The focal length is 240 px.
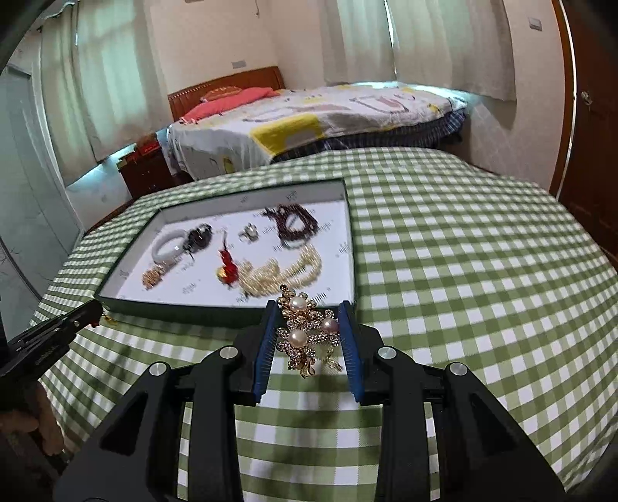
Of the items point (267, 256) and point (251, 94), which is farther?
point (251, 94)

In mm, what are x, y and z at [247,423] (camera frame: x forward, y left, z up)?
(135, 45, -126)

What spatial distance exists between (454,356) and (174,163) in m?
2.60

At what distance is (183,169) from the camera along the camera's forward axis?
1689 millimetres

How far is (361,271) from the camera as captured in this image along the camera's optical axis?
232 millimetres

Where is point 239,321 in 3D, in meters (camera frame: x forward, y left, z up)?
(0.191, 0.059, -0.061)

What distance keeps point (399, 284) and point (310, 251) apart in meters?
0.10

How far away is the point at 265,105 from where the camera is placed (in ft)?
3.94

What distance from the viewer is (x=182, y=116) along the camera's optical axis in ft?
6.25

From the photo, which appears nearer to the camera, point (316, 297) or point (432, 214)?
point (316, 297)

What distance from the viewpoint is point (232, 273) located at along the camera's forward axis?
24.8cm

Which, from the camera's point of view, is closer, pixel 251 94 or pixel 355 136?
pixel 355 136

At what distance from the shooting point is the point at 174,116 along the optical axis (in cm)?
186.0

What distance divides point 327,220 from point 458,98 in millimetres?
1574

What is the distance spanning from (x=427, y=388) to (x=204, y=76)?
289.8 cm

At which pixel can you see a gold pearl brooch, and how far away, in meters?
(307,334), 0.117 meters

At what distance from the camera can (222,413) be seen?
5.0 centimetres

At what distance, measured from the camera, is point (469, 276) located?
0.20m
